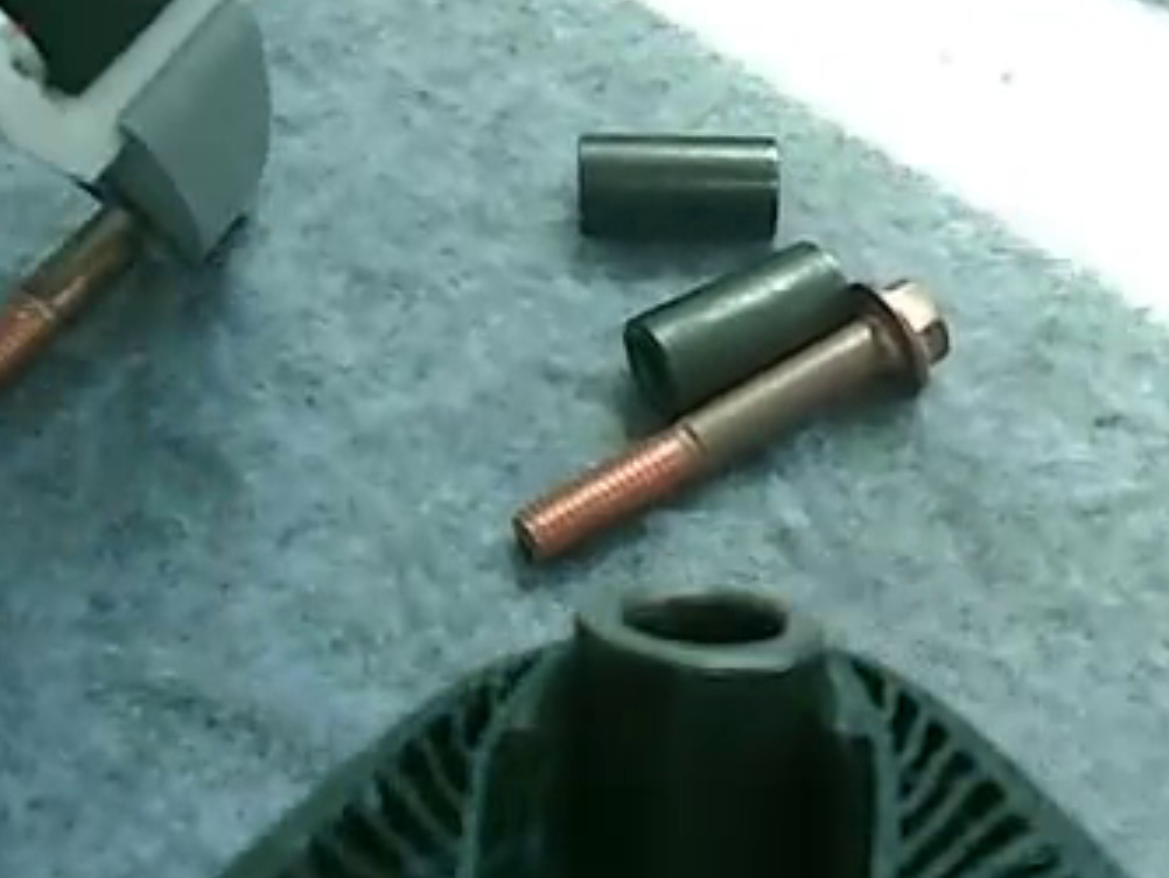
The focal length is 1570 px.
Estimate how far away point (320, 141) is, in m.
0.286
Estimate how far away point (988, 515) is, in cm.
24.5
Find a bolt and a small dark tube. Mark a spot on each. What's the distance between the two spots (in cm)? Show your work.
Bolt: at (894, 344), depth: about 25.0 cm
Small dark tube: at (645, 187), depth: about 26.7 cm
Difference across the image: about 4.9 cm
Depth difference = 26.7 - 25.0 = 1.7 cm
Straight-line distance = sqrt(difference across the image^2 + depth difference^2) = sqrt(4.9^2 + 1.7^2) = 5.2 cm
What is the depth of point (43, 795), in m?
0.207
